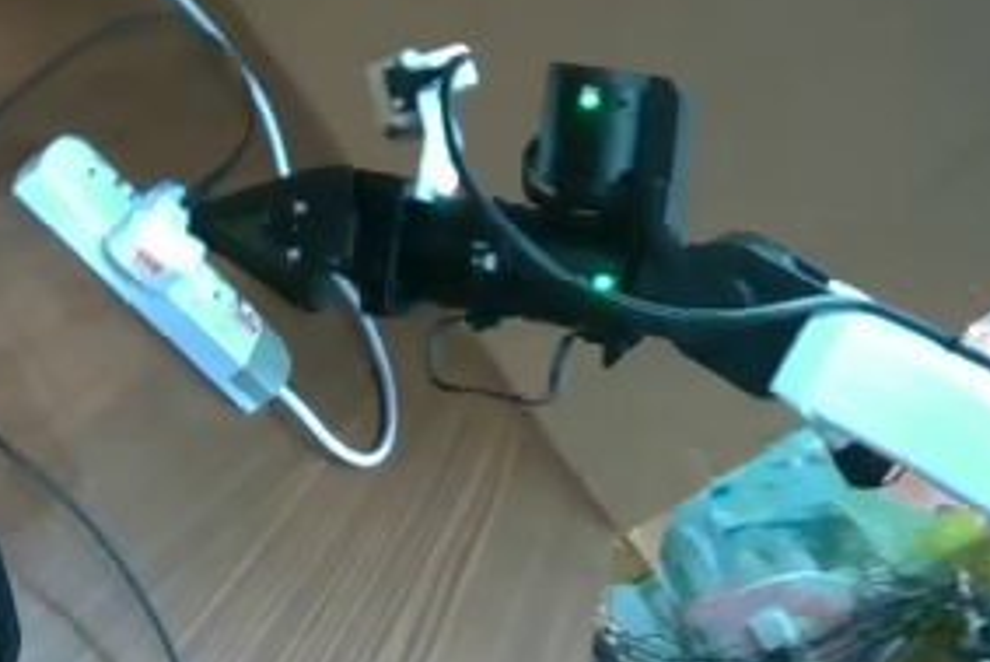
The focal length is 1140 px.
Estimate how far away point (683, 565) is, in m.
2.723
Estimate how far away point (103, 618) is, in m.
0.538
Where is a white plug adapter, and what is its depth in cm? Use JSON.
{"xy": [113, 222], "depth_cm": 66.5}
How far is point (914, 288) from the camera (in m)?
0.989
